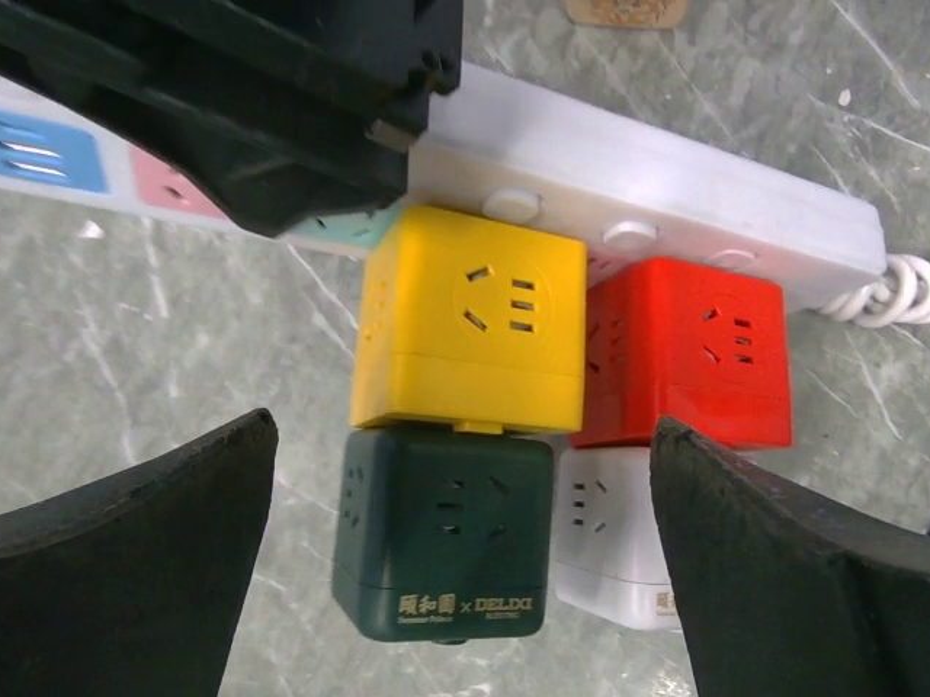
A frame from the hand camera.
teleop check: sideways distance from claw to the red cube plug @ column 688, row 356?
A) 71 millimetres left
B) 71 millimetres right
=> B)
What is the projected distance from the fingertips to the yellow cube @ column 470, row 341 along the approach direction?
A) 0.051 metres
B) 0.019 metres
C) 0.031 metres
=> C)
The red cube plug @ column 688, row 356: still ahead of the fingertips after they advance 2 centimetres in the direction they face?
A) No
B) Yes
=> B)
